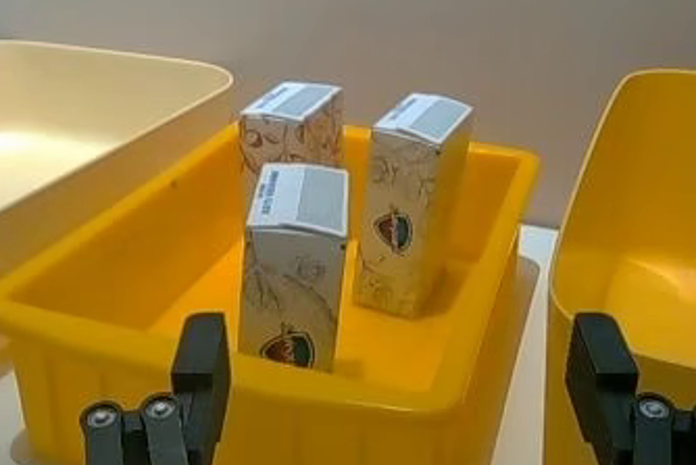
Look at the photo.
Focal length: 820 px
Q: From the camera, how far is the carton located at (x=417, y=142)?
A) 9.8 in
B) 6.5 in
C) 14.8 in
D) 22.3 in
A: C)
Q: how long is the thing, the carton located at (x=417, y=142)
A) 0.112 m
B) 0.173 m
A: A)
